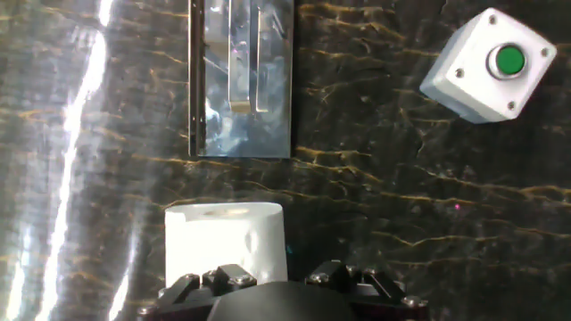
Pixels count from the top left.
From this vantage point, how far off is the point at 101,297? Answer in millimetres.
421
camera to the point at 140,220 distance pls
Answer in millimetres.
418
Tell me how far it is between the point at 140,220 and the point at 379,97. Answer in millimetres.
275
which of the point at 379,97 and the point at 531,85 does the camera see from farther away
point at 379,97
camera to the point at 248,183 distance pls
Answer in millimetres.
412
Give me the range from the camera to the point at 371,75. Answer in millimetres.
404
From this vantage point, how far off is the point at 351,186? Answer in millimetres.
408
